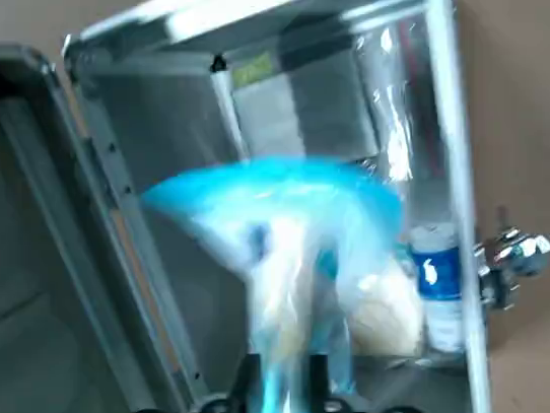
If x-coordinates increased from the right edge toward the left edge, would the blue-banded bottle at pixel (438,284) have a lower x-coordinate than the medical cotton swabs at pixel (278,209)? -> Yes
Is it untrue that the medical cotton swabs at pixel (278,209) is not right of the blue-banded bottle at pixel (438,284)? -> No
Towing the blue-banded bottle at pixel (438,284) and the medical cotton swabs at pixel (278,209) away from the lens together, is the medical cotton swabs at pixel (278,209) the trailing one? -> Yes
If both were the same real size, which would look smaller in the photo: the medical cotton swabs at pixel (278,209) or the blue-banded bottle at pixel (438,284)? -> The blue-banded bottle
